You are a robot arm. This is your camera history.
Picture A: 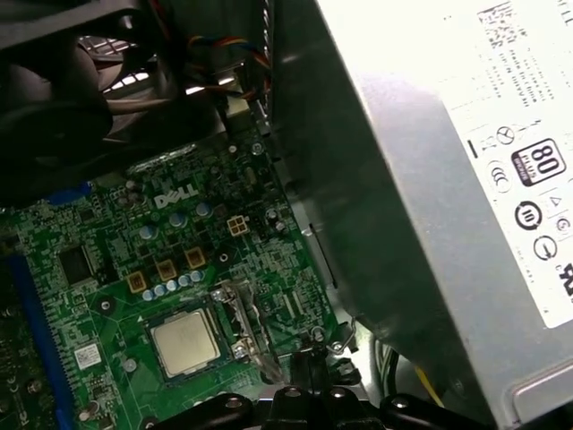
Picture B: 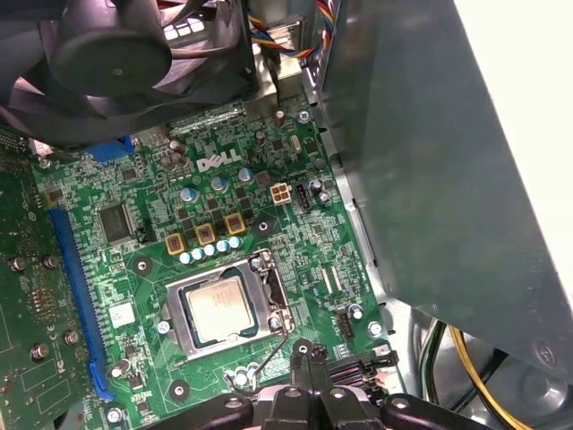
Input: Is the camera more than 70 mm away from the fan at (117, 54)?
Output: Yes
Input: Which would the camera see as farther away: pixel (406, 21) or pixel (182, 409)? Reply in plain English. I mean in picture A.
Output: Checking pixel (406, 21) against pixel (182, 409), the farther from the camera turns out to be pixel (182, 409).
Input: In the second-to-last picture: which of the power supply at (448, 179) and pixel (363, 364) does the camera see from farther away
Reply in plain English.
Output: Depth comparison of the power supply at (448, 179) and pixel (363, 364): the farther is pixel (363, 364).
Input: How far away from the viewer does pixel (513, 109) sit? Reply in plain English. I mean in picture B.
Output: Looking through the camera, pixel (513, 109) is about 72 mm away.
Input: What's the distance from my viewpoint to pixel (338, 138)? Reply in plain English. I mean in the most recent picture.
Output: The camera sees pixel (338, 138) at a depth of 211 mm.
